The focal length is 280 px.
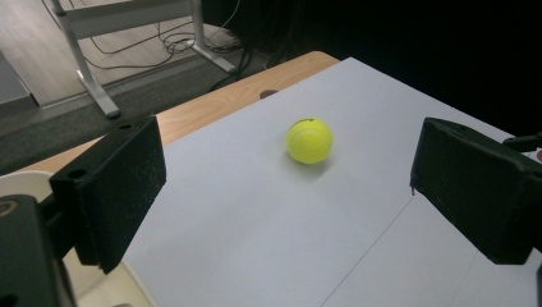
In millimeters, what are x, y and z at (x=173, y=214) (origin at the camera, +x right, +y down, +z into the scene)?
(-118, 73, 334)

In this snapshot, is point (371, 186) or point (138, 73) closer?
point (371, 186)

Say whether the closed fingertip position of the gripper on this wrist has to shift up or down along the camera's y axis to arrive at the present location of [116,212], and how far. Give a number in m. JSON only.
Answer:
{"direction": "down", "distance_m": 0.020}

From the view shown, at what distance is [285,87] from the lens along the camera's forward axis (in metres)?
0.594

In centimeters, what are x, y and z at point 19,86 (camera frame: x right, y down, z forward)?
(-121.0, -32.3, 132.8)

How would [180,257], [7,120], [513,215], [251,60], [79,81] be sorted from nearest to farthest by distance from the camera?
1. [513,215]
2. [180,257]
3. [7,120]
4. [79,81]
5. [251,60]

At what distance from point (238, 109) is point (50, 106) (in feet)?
4.734

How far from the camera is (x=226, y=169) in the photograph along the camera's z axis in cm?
39.1

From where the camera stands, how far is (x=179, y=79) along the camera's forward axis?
1.741 m

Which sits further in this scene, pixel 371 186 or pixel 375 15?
pixel 375 15

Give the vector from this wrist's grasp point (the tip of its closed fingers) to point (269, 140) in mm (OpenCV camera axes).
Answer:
(-7, -16, 333)

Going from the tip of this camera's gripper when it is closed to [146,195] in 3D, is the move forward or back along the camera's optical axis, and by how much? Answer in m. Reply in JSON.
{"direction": "back", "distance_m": 0.023}

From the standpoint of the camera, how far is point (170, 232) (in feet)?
1.039

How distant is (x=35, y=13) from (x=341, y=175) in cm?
293.5

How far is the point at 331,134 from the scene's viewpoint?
0.388 meters

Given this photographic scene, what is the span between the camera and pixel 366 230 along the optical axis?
0.342m

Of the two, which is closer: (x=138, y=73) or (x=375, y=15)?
(x=375, y=15)

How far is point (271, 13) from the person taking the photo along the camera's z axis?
1718 mm

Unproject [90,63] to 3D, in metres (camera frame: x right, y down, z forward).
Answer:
(-1.170, -0.583, 1.782)

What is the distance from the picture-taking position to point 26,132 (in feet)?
4.280

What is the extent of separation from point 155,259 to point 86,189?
0.269 metres

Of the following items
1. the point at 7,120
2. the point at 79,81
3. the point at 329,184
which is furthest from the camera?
the point at 79,81

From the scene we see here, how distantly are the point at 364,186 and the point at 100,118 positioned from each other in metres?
1.464

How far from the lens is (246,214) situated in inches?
13.51

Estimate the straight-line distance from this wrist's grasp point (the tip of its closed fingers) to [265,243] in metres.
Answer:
0.237

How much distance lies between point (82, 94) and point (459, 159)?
6.159 ft

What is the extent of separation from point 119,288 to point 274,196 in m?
0.195
